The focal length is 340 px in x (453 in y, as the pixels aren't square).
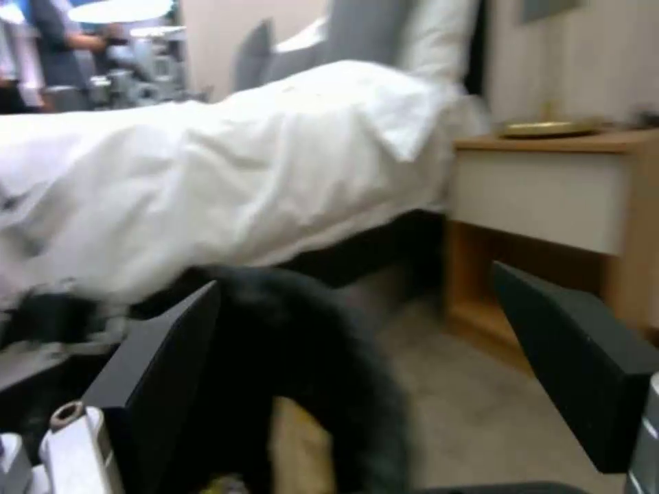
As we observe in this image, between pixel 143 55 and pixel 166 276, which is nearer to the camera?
pixel 166 276

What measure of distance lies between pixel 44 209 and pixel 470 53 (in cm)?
113.9

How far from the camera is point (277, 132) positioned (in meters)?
0.675

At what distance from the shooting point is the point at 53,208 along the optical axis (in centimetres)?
47.4

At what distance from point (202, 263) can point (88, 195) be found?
181 mm

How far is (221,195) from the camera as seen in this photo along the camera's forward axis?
1.981 feet

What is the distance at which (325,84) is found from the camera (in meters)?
0.877

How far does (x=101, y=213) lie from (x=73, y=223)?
0.035 meters

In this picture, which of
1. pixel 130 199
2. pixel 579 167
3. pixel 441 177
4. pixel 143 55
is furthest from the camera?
pixel 143 55

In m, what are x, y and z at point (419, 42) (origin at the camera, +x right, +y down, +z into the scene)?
(0.280, -0.472, 1.046)

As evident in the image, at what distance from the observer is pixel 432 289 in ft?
4.155

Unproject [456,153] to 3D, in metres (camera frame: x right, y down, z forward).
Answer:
(0.335, -0.180, 0.884)

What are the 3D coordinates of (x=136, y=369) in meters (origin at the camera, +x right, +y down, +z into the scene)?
(-0.047, 0.023, 0.082)

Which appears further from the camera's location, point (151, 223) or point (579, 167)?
point (579, 167)

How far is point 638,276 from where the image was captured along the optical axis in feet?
2.428

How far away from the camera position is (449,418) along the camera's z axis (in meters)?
0.759

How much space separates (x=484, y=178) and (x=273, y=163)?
0.523 metres

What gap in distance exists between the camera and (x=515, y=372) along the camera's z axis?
0.854m

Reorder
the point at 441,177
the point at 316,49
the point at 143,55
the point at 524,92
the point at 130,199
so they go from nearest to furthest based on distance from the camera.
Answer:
the point at 130,199, the point at 441,177, the point at 524,92, the point at 316,49, the point at 143,55

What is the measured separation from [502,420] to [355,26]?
917mm

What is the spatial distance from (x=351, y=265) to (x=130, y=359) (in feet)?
2.619

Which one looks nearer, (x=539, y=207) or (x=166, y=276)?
(x=166, y=276)

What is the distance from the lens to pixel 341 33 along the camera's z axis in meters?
1.101
